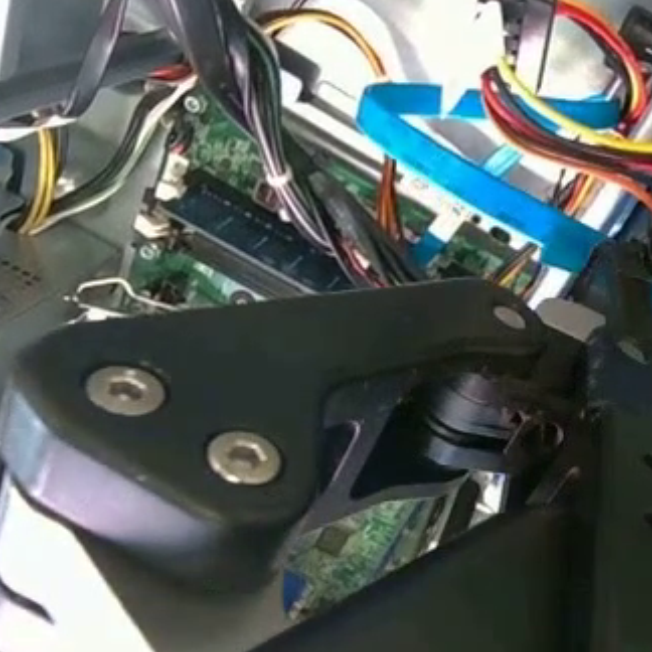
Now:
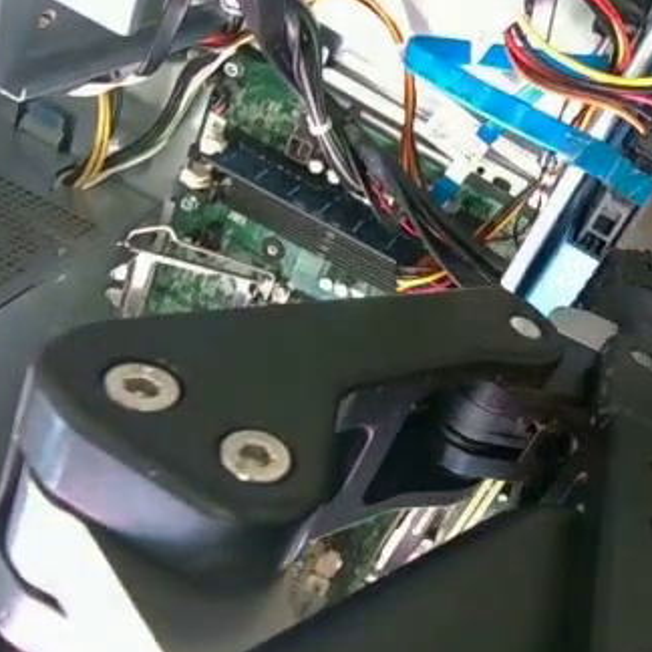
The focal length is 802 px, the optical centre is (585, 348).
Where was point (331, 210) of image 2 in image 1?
[303, 264]
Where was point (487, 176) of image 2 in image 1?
[484, 225]
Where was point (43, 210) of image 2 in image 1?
out of view
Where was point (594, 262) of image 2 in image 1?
hidden
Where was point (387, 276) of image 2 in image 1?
hidden
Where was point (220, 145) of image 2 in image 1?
[178, 191]
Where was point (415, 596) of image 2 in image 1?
on the gripper
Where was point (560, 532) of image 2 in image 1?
on the gripper
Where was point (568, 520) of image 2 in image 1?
on the gripper
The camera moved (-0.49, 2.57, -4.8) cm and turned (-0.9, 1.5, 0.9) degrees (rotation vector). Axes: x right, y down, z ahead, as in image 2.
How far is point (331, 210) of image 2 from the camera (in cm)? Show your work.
In image 1: (303, 264)
Lens distortion: small
With the camera's turn undone = (303, 264) rotated by (0.9, -1.5, -0.9) degrees = (277, 255)
Parallax in x = 277 - 331 = -54 px
Pixels from centre = 277 - 585 = -308 px
Depth = (focal length × move right - pixels from centre × move ahead) / parallax = (802 × (-0.49) - (-308) × (-4.8)) / (-54) = (-392.98 - 1478.4) / (-54) = -1871.38 / (-54) = 34.7 cm
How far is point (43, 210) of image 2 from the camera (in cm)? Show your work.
In image 1: out of view, so can't triangulate
Depth by eye ≈ 34.5 cm
